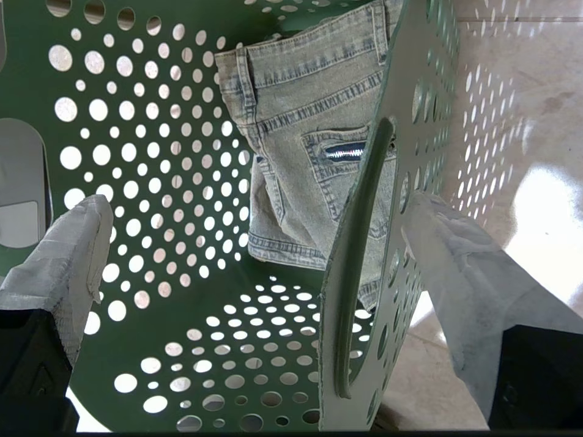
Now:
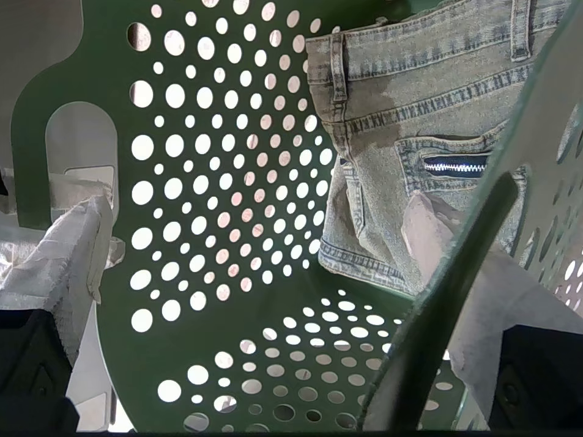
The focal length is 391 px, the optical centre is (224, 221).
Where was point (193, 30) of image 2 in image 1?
[111, 50]
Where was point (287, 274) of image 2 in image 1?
[221, 267]
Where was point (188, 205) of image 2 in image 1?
[120, 209]
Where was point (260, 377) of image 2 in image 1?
[209, 357]
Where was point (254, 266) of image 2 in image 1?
[190, 262]
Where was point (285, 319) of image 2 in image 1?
[226, 307]
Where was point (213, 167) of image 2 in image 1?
[141, 172]
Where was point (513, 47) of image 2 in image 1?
[379, 54]
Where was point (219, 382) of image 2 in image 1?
[172, 368]
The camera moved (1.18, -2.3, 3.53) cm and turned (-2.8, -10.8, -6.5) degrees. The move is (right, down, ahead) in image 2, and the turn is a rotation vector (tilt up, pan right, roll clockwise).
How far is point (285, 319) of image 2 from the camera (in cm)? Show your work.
Same point in image 1: (226, 307)
Lens distortion: small
Corrected for the turn = (226, 307) rotated by (2.8, 10.8, 6.5) degrees = (291, 292)
Disparity in y = 292 - 319 = -27 px
Pixels from centre = 292 - 221 = 71 px
Depth = (focal length × move down - pixels from centre × move ahead) / disparity = (391 × (-2.3) - 71 × 3.53) / (-27) = (-899.3 - 250.63) / (-27) = -1149.93 / (-27) = 42.6 cm
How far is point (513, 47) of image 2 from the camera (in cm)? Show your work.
Same point in image 1: (379, 54)
Lens distortion: too large to triangulate
Depth by eye ≈ 29.4 cm
